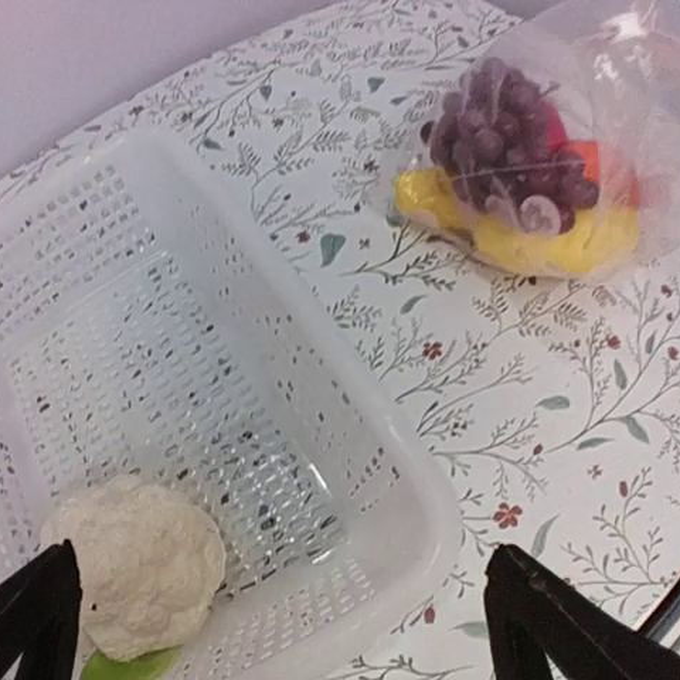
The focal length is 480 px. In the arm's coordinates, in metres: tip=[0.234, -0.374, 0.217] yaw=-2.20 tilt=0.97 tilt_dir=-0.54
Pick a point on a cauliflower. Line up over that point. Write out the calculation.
Cauliflower: pixel (143, 567)
Spot straight below the gripper: (325, 580)
Gap right in the image ≈ -0.090 m
Gap up in the image ≈ 0.004 m
Image right, in the arm's axes = (cos(yaw), sin(yaw)) = (cos(-2.20), sin(-2.20)) = (-0.589, -0.808)
Image up, in the arm's axes = (-sin(yaw), cos(yaw)) = (0.808, -0.589)
Move = gap right × image right + gap up × image up = -0.090 × (-0.589, -0.808) + 0.004 × (0.808, -0.589) = (0.056, 0.070) m
Target = tip + move = (0.234, -0.374) + (0.056, 0.070) = (0.290, -0.304) m
Distance to move = √(0.056² + 0.070²) = 0.090 m
Already lined up (within 0.02 m)? 0.090 ≥ 0.02, so no
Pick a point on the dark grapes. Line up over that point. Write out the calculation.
Dark grapes: pixel (506, 143)
Spot straight below the gripper: (325, 580)
Gap right in the image ≈ 0.128 m
Gap up in the image ≈ 0.229 m
Image right, in the arm's axes = (cos(yaw), sin(yaw)) = (cos(-2.20), sin(-2.20)) = (-0.589, -0.808)
Image up, in the arm's axes = (-sin(yaw), cos(yaw)) = (0.808, -0.589)
Move = gap right × image right + gap up × image up = 0.128 × (-0.589, -0.808) + 0.229 × (0.808, -0.589) = (0.110, -0.238) m
Target = tip + move = (0.234, -0.374) + (0.110, -0.238) = (0.344, -0.612) m
Distance to move = √(0.110² + (-0.238)²) = 0.262 m
Already lined up (within 0.02 m)? 0.262 ≥ 0.02, so no
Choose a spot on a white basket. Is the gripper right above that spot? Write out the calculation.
White basket: pixel (4, 240)
Spot straight below the gripper: (325, 580)
Gap right in the image ≈ -0.225 m
Gap up in the image ≈ 0.217 m
Image right, in the arm's axes = (cos(yaw), sin(yaw)) = (cos(-2.20), sin(-2.20)) = (-0.589, -0.808)
Image up, in the arm's axes = (-sin(yaw), cos(yaw)) = (0.808, -0.589)
Move = gap right × image right + gap up × image up = -0.225 × (-0.589, -0.808) + 0.217 × (0.808, -0.589) = (0.308, 0.054) m
Target = tip + move = (0.234, -0.374) + (0.308, 0.054) = (0.542, -0.320) m
Distance to move = √(0.308² + 0.054²) = 0.313 m
Lined up (within 0.02 m)? 0.313 ≥ 0.02, so no
